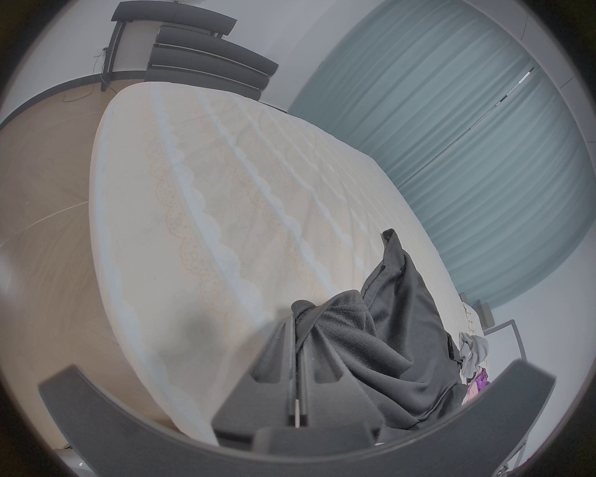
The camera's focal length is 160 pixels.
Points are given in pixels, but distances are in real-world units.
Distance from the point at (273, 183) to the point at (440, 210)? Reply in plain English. Roughly 1637 mm in a straight line.
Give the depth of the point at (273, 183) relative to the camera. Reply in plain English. The depth is 184 mm.
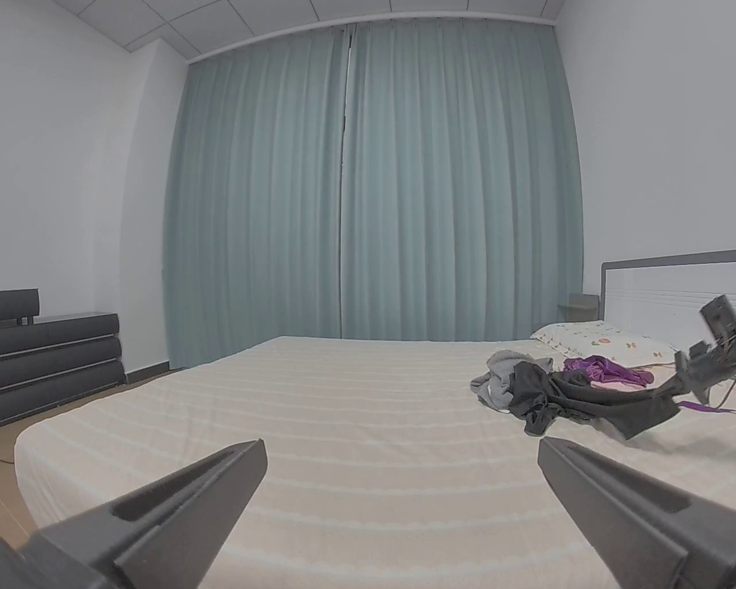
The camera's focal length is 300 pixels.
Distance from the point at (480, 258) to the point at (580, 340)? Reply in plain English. Roughly 927 mm in a straight line.
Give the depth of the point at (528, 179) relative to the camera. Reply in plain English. The depth is 1768 mm.
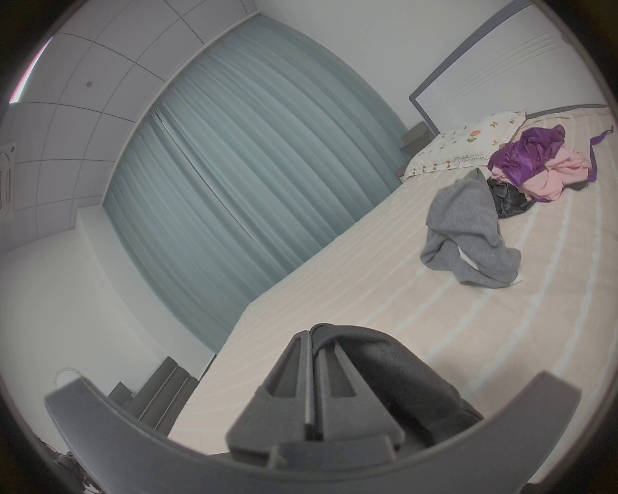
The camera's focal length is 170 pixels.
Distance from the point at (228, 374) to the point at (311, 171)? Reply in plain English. Roughly 1381 mm in a straight line.
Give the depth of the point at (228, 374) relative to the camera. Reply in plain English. The depth is 495 mm.
